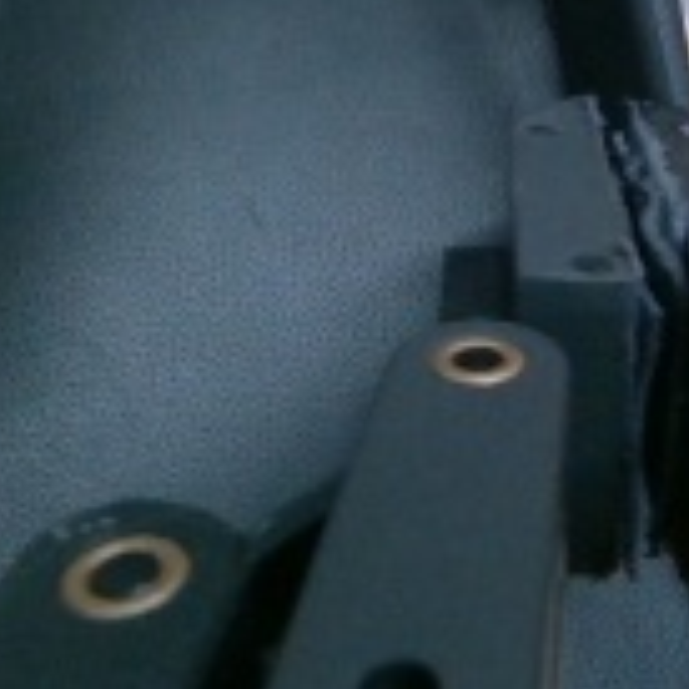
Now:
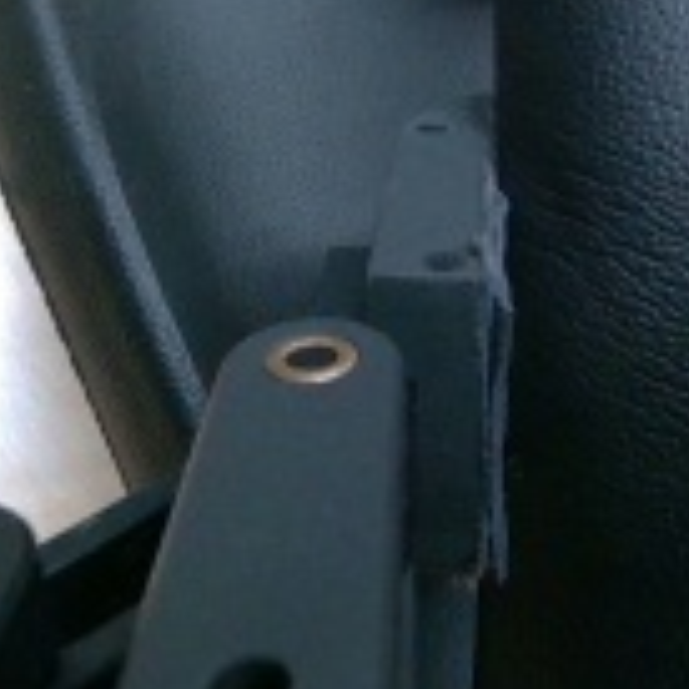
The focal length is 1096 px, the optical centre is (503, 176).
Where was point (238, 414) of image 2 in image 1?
on the gripper
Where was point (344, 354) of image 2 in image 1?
on the gripper
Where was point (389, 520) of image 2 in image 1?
on the gripper
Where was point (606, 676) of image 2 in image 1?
out of view
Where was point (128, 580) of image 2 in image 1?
on the gripper
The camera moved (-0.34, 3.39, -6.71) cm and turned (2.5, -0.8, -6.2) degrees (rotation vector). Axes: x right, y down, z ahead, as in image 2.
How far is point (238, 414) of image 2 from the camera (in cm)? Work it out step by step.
Same point in image 1: it moves with the camera, so can't triangulate
Estimated depth: about 6.6 cm
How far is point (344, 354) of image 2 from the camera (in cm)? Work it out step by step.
Same point in image 1: it moves with the camera, so can't triangulate
Estimated depth: about 7.2 cm
